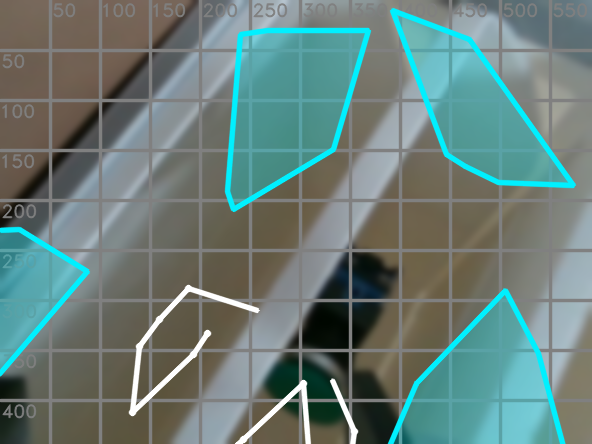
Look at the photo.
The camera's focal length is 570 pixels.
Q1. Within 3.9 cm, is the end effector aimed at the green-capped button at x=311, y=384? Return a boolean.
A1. false

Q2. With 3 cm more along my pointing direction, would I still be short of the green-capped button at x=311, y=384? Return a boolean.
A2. true

